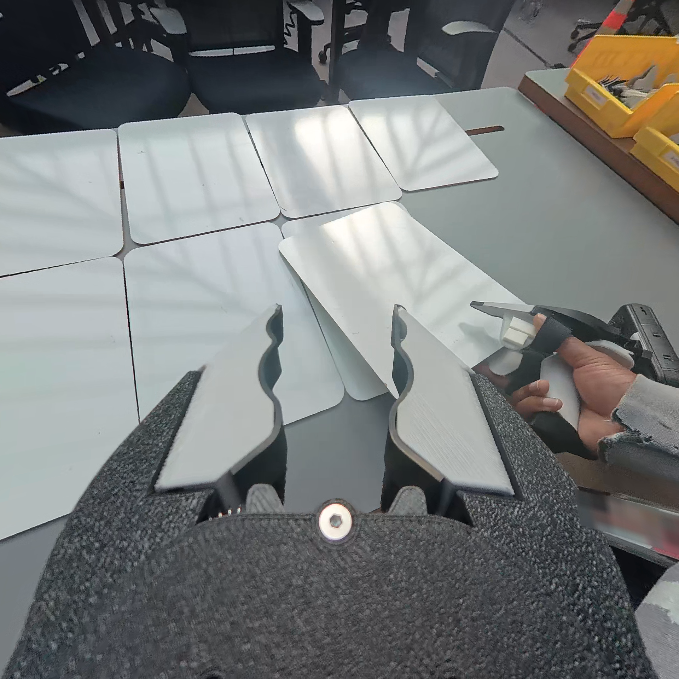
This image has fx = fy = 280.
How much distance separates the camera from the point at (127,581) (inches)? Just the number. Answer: 1.8
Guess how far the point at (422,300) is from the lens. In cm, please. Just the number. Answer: 42.5
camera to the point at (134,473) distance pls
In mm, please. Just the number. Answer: 63
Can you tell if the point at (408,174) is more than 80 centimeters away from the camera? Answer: nope
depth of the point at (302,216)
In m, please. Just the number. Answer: 0.478
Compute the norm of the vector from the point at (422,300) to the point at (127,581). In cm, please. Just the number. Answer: 42.2
